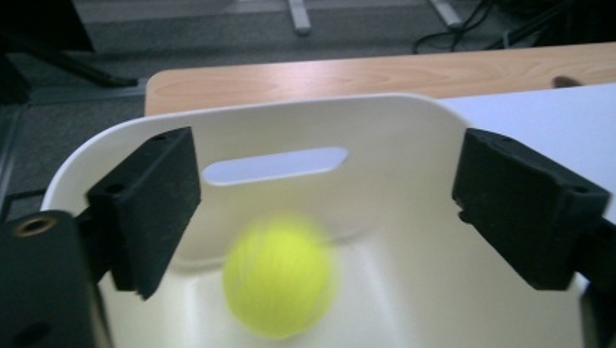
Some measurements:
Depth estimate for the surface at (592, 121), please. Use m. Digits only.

0.383

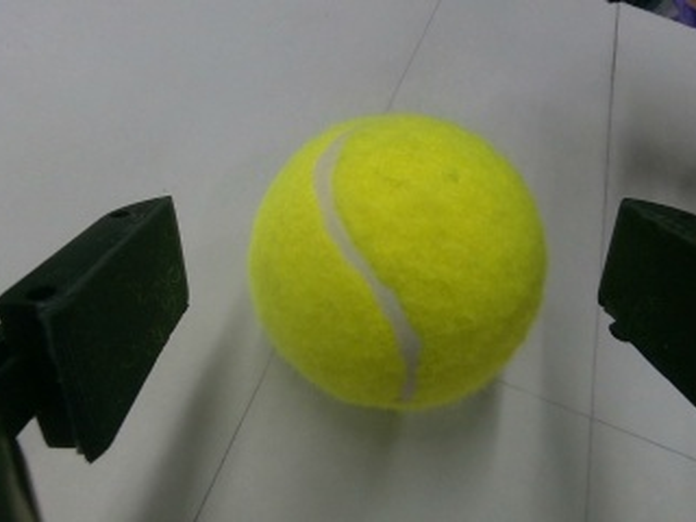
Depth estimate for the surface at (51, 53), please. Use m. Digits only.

0.174

